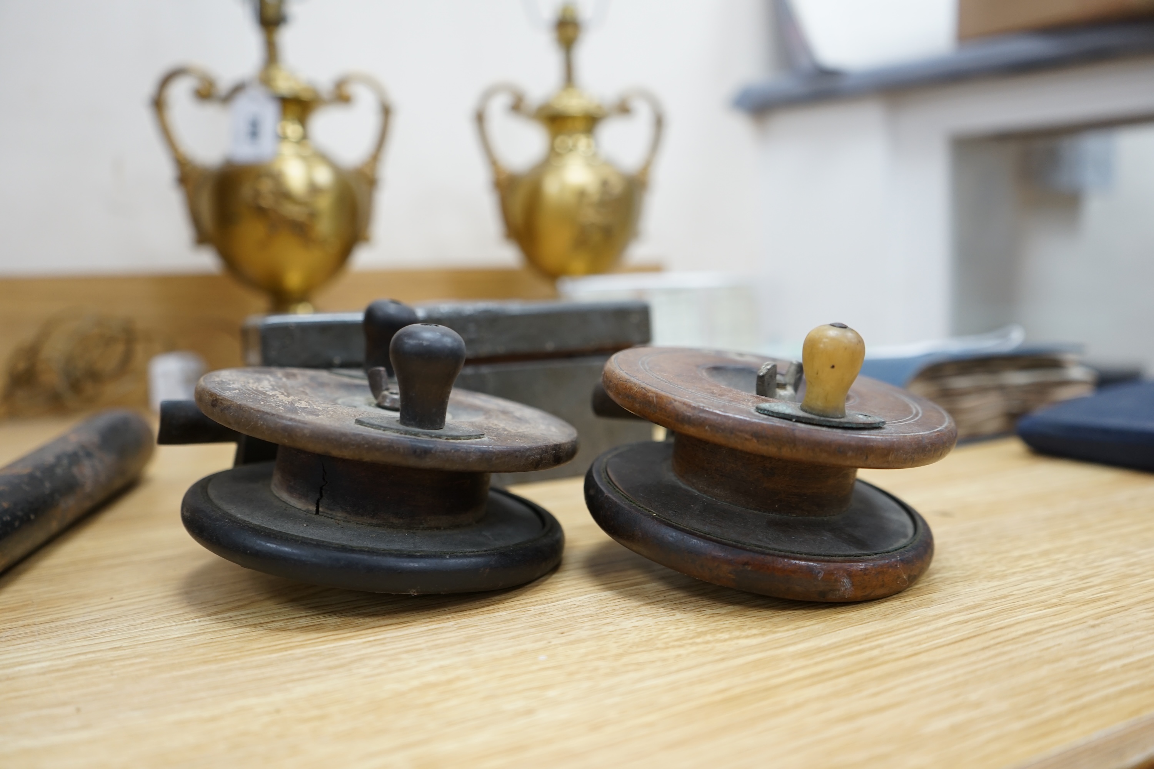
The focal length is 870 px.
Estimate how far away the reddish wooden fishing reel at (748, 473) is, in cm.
47.1
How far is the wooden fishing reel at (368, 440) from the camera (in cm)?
45.5
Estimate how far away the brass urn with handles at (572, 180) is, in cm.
122.6
